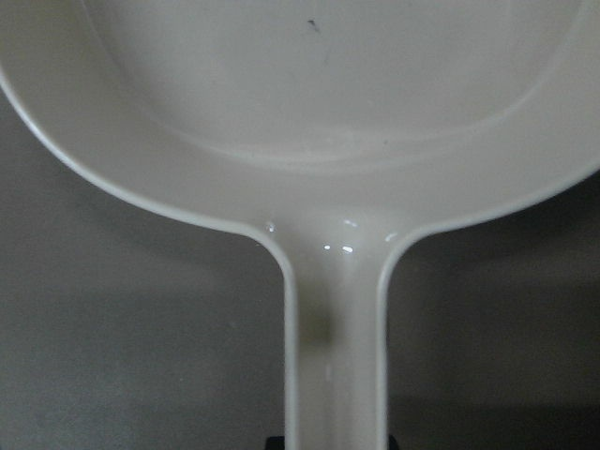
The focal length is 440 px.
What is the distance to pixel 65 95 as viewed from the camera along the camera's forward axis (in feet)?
0.515

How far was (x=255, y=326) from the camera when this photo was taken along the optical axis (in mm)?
211

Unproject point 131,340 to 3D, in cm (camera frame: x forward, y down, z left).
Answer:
(21.4, 5.6, 8.3)

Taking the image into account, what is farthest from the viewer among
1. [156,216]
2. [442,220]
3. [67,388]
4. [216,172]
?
[67,388]

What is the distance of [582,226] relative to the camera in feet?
0.636

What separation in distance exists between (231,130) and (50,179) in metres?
0.086

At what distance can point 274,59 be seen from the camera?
0.172 metres

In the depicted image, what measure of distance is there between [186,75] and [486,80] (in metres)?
0.118

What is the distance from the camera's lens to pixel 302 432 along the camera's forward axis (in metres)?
0.152

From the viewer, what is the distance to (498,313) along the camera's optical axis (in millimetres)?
206

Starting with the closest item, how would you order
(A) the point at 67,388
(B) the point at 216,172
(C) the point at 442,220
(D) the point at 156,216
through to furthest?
1. (C) the point at 442,220
2. (B) the point at 216,172
3. (D) the point at 156,216
4. (A) the point at 67,388

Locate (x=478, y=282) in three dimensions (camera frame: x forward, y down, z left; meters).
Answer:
(0.202, 0.026, -0.083)

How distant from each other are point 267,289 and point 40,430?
148mm

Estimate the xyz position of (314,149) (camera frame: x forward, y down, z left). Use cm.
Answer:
(17.3, -3.1, -0.6)

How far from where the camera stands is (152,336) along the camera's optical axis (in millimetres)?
213

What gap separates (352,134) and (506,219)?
82 mm

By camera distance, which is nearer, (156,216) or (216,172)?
(216,172)

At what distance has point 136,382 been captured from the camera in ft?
0.724

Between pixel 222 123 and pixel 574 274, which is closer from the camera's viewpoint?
pixel 222 123

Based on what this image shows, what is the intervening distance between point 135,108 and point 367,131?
0.093 metres

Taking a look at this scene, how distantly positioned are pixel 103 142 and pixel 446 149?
12.7 centimetres

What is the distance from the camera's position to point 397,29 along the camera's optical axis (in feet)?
0.551

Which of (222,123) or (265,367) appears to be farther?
(265,367)
